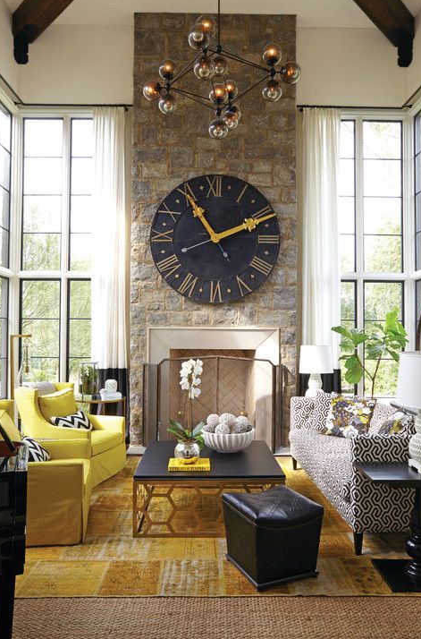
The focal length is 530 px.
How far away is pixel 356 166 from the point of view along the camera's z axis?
22.2ft

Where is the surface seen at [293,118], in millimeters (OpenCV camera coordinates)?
(980, -2365, 6237)

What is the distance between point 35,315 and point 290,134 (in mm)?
3840

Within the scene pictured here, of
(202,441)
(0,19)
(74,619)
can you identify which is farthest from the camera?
(0,19)

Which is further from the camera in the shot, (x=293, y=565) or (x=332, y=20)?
(x=332, y=20)

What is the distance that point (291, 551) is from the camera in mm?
2886

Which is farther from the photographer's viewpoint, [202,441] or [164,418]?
[164,418]

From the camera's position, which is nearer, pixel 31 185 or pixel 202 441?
pixel 202 441

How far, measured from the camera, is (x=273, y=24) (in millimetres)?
6275

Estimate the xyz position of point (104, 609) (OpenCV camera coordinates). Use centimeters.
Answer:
(-53, 144, 262)

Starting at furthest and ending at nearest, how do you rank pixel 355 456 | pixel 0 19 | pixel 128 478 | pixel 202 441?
1. pixel 0 19
2. pixel 128 478
3. pixel 202 441
4. pixel 355 456

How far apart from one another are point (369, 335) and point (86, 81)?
4.72 meters

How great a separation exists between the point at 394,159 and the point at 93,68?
3.96 metres

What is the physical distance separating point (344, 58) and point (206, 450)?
17.0ft

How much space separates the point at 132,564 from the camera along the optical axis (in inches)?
123

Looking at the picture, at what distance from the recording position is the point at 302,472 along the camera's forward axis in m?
5.27

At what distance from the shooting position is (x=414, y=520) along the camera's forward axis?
119 inches

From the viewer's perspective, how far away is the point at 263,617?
8.37ft

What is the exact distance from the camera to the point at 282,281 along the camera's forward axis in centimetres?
620

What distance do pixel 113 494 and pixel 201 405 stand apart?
81.4 inches

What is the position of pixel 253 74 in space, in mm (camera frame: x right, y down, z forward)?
(509, -2896, 6270)

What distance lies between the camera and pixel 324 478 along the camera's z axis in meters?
3.86

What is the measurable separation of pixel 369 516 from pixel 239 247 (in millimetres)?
3625
